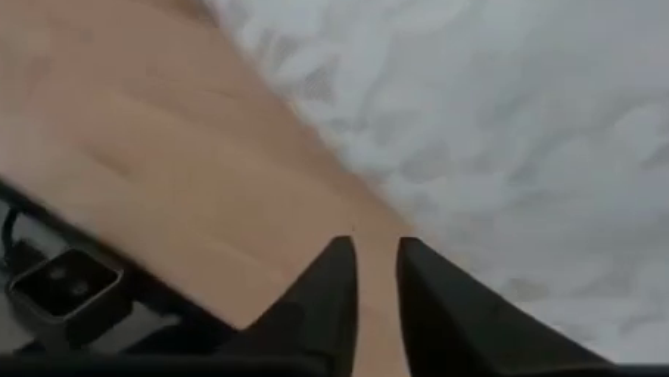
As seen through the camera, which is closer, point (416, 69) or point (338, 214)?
point (416, 69)

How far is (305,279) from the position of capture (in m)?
0.08

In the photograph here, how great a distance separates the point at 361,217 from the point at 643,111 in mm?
99

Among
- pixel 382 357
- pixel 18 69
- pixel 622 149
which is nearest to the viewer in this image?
pixel 622 149

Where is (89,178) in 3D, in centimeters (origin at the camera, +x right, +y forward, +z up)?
(-13.9, 26.9, 0.5)

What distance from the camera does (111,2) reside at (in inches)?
8.19

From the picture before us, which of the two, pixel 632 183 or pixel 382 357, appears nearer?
pixel 632 183

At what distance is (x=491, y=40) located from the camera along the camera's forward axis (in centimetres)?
13.9

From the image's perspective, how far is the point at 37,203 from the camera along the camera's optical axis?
12.16 inches

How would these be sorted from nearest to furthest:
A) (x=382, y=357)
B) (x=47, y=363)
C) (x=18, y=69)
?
(x=47, y=363)
(x=382, y=357)
(x=18, y=69)

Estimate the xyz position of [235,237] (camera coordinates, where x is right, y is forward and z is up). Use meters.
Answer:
(-0.047, 0.227, -0.023)

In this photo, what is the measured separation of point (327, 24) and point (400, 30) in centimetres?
2.6

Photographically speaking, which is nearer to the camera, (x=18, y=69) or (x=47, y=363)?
(x=47, y=363)

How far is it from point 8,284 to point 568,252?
27.0 cm

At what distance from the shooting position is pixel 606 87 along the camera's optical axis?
0.13m

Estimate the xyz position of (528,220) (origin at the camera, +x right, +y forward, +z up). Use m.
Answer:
(0.062, 0.155, -0.010)

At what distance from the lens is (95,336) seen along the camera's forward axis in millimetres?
255

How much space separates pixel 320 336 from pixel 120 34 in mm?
200

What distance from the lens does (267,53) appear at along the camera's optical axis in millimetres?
179

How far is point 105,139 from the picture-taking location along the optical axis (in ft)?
0.81

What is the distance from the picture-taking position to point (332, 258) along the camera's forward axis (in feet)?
0.29

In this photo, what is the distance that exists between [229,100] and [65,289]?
5.71 inches

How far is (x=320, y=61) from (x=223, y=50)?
45 millimetres
